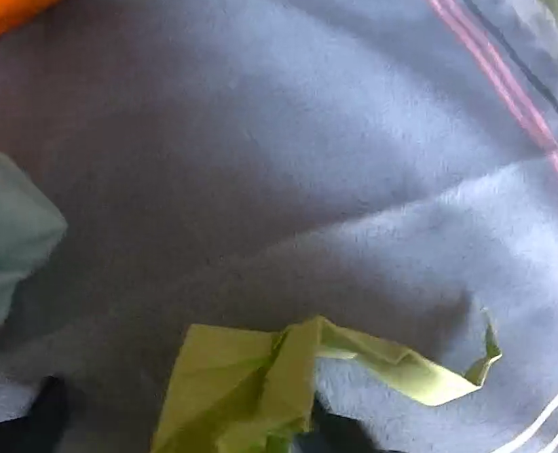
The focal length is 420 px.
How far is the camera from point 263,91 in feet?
0.495

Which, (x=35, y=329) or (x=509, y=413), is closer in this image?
(x=35, y=329)

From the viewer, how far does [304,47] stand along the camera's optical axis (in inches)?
6.45

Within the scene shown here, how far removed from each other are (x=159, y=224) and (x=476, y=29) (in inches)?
8.15

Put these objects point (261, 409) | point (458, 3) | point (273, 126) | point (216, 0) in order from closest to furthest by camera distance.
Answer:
point (261, 409), point (273, 126), point (216, 0), point (458, 3)

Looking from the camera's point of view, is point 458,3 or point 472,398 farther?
point 458,3

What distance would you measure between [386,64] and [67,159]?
0.444 ft

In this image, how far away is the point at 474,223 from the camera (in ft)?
0.493

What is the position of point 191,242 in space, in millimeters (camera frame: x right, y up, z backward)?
(-27, -5, -125)

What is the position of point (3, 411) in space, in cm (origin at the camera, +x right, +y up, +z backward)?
(-8.0, -5.5, -9.5)

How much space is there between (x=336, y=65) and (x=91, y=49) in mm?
98

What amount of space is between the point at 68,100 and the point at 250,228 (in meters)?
0.082

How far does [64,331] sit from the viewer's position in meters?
0.108

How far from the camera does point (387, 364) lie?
0.113 m

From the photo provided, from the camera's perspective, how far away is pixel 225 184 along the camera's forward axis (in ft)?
0.440

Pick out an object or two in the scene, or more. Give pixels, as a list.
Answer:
- crumpled green paper (239, 419)

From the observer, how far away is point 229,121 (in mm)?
143

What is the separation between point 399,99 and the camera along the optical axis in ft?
0.538
